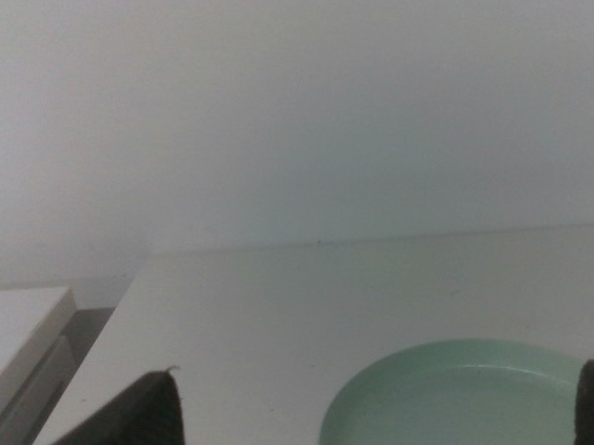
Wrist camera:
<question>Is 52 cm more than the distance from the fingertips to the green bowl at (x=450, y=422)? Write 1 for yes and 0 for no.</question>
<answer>1</answer>
